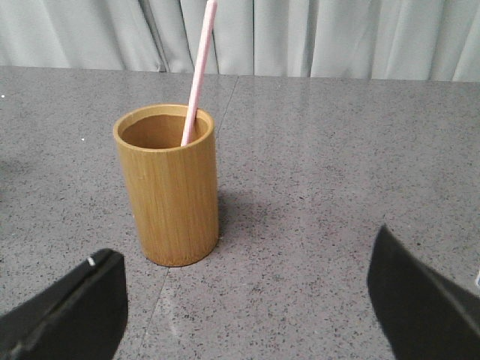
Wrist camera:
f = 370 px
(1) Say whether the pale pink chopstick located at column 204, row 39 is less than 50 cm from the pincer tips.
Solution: Yes
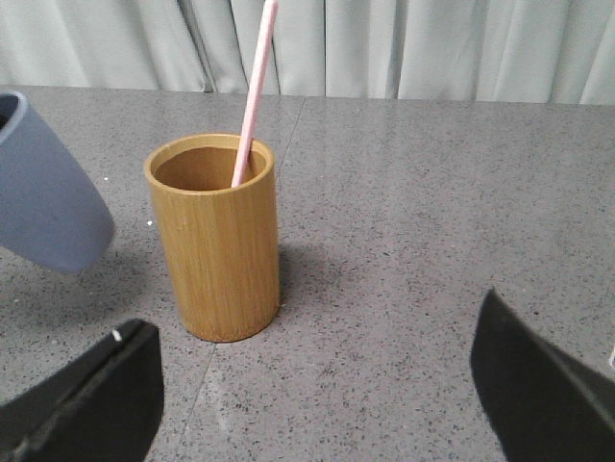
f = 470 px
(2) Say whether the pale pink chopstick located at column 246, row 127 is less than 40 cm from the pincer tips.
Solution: Yes
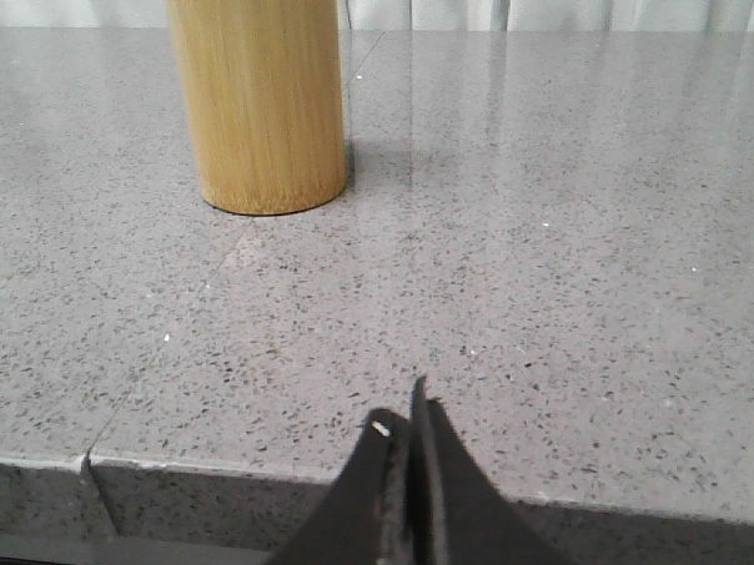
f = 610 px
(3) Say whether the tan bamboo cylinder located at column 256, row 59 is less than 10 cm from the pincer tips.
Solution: No
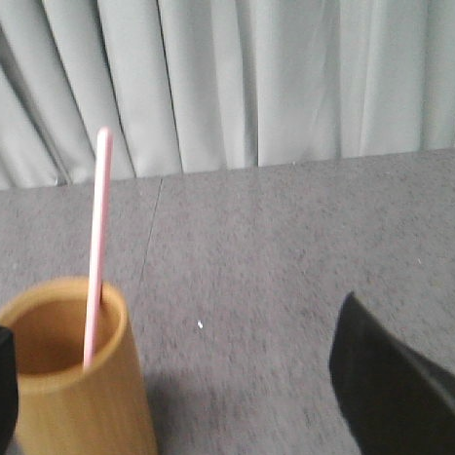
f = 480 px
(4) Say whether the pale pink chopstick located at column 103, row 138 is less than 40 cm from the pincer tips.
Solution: Yes
